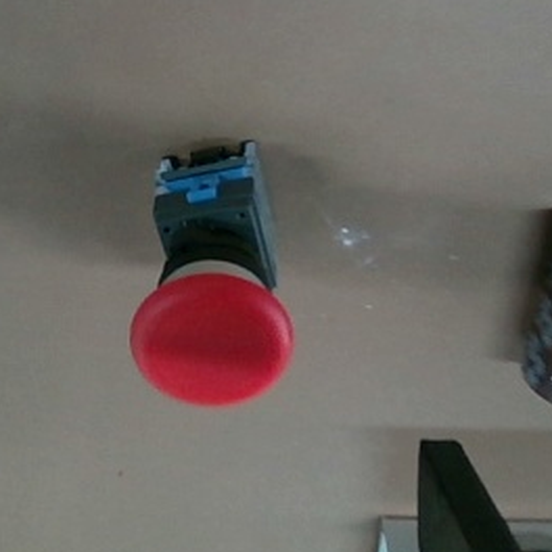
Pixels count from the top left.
distance from camera to the red button (inches) = 7
